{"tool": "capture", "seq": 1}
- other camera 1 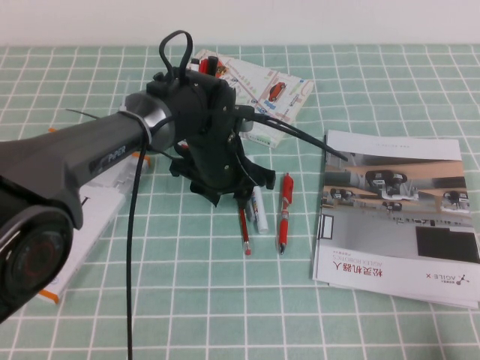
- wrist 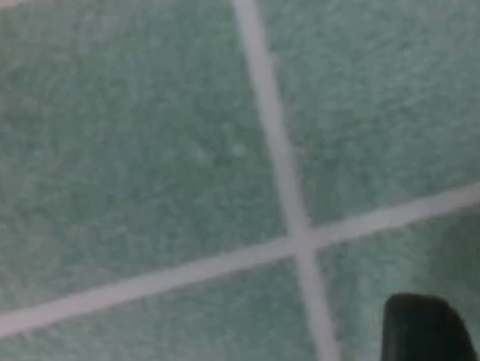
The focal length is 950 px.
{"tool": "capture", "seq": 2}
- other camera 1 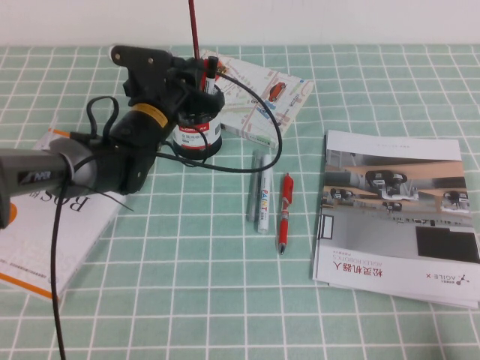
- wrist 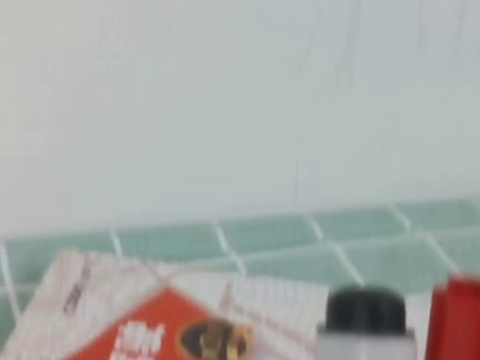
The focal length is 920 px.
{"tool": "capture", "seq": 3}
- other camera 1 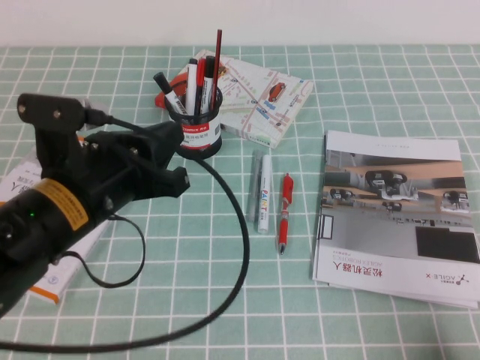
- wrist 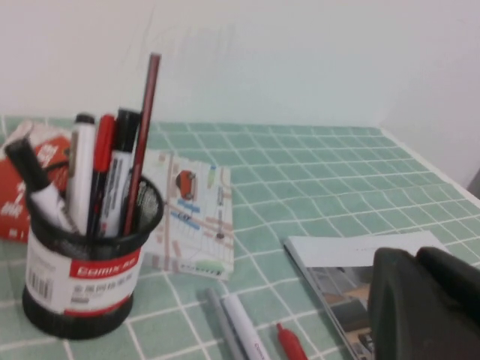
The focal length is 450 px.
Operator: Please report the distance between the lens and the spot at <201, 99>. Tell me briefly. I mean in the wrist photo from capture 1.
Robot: Somewhere near 11.0 centimeters.
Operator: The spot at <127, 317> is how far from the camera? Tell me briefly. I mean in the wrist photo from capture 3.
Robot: About 36.5 centimeters from the camera.
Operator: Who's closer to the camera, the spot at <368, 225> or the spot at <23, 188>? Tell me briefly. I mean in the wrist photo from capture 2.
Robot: The spot at <23, 188>, by the look of it.
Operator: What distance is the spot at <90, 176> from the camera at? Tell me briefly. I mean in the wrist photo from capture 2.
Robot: Its depth is about 41.9 centimeters.
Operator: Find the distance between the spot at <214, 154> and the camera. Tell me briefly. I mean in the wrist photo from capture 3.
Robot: Somewhere near 63.6 centimeters.
